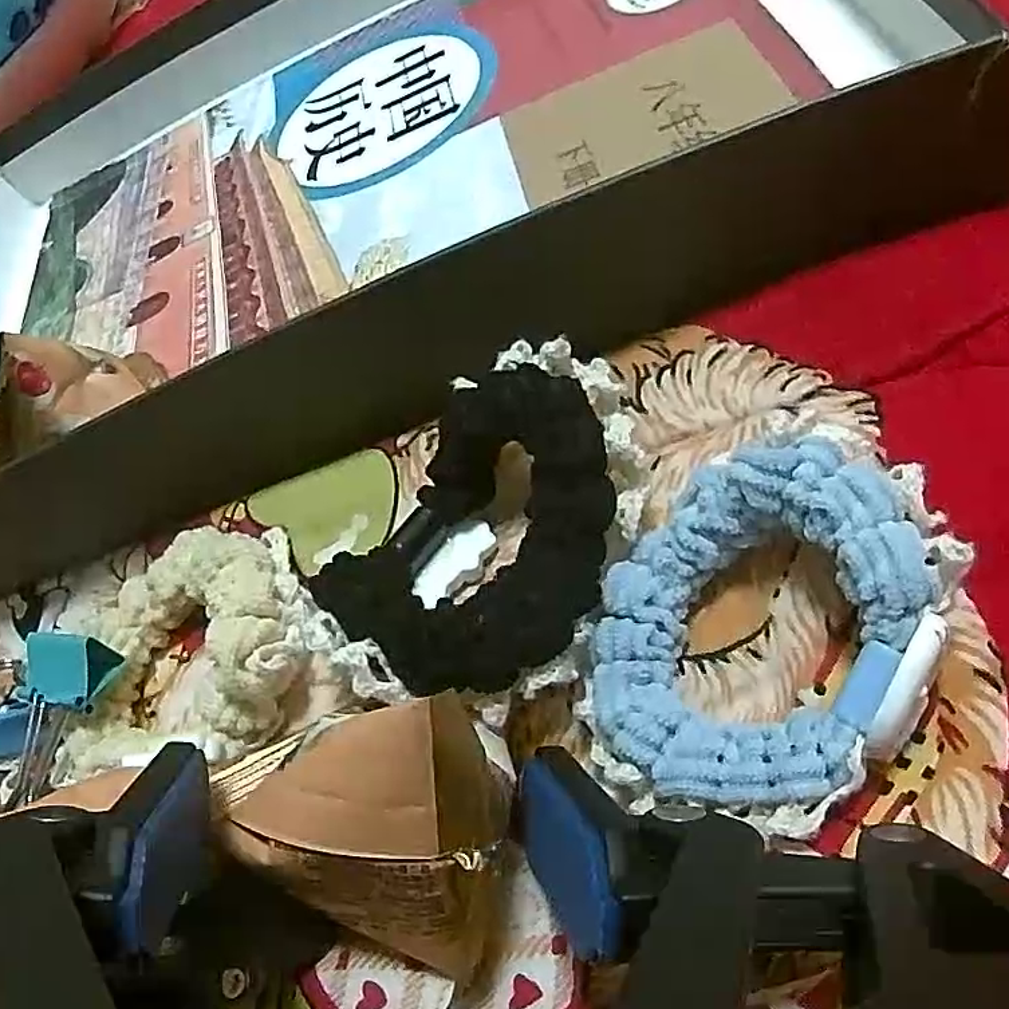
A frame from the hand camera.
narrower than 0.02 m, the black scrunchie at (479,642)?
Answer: No.
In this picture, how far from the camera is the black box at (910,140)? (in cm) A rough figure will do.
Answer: 16 cm.
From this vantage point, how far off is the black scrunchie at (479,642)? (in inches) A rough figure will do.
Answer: 6 in.
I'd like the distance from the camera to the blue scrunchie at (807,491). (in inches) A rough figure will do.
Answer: 6 in.
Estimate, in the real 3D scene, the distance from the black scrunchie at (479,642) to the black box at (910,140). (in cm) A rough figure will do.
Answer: 13 cm.
